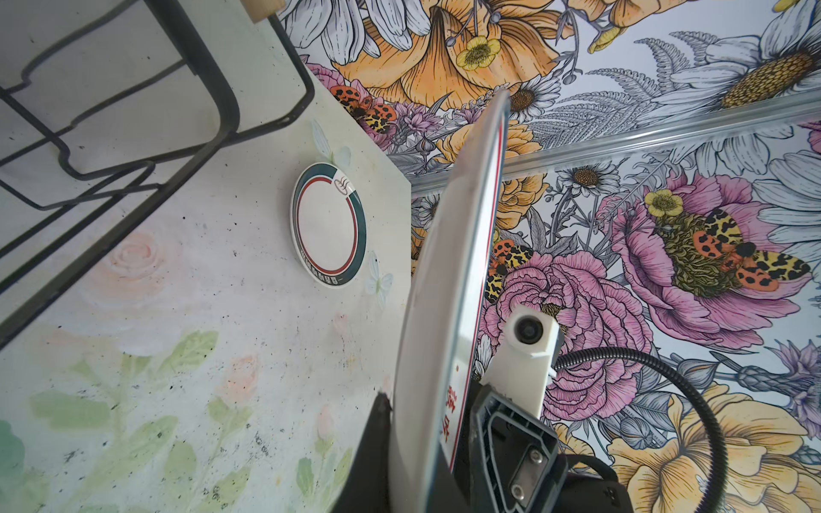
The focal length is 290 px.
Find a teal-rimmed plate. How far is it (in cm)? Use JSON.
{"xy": [329, 230], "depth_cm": 45.7}
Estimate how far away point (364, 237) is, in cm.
52.5
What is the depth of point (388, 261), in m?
0.637
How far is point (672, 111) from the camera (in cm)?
57.0
